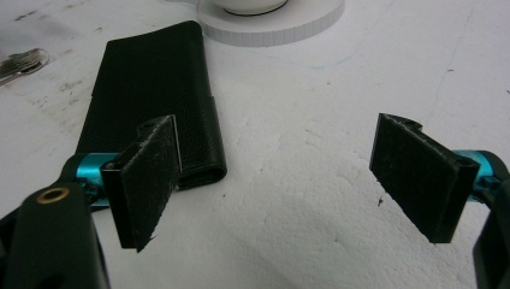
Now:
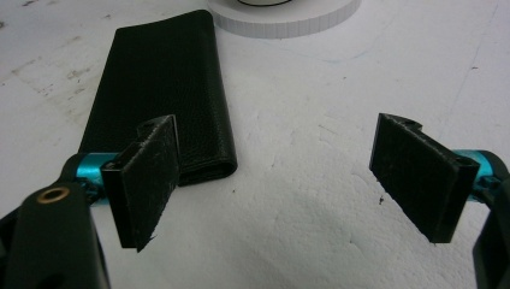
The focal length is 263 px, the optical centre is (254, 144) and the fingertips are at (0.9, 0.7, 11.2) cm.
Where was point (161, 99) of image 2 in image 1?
[153, 108]
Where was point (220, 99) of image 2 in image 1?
[210, 106]
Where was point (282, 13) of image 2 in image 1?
[267, 22]
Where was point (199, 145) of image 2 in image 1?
[189, 151]
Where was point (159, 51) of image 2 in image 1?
[149, 62]
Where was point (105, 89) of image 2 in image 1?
[98, 99]
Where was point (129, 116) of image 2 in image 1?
[121, 125]
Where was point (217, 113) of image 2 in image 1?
[206, 121]
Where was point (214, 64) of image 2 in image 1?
[203, 73]
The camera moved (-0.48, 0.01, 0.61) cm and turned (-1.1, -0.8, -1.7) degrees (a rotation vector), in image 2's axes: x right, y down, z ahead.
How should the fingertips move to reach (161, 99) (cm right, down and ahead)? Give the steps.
In image 1: (153, 108)
Lens distortion: small
Corrected for the turn = (153, 108) rotated by (1.1, 0.8, 1.7) degrees = (158, 100)
Parallax in x = 158 - 161 = -3 px, too small to triangulate
Depth ~ 17.6 cm
Right of the camera = (x - centre x) * depth / focal length = (161 - 254) * 17.6 / 263 = -6.2 cm
Down from the camera = (y - centre y) * depth / focal length = (99 - 144) * 17.6 / 263 = -3.0 cm
From the fingertips = (right, down, depth) - fingertips = (-6.2, -3.0, 17.6) - (0.9, 0.7, 11.2) = (-7.1, -3.7, 6.4) cm
Is that point where the fingertips would close? no
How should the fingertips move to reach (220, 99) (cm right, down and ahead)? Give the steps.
In image 1: (210, 106)
Lens distortion: small
Corrected for the turn = (210, 106) rotated by (1.1, 0.8, 1.7) degrees = (215, 100)
Parallax in x = 215 - 220 = -5 px, too small to triangulate
Depth ~ 17.3 cm
Right of the camera = (x - centre x) * depth / focal length = (220 - 254) * 17.3 / 263 = -2.2 cm
Down from the camera = (y - centre y) * depth / focal length = (99 - 144) * 17.3 / 263 = -3.0 cm
From the fingertips = (right, down, depth) - fingertips = (-2.2, -3.0, 17.3) - (0.9, 0.7, 11.2) = (-3.1, -3.7, 6.1) cm
Is that point where the fingertips would close? no
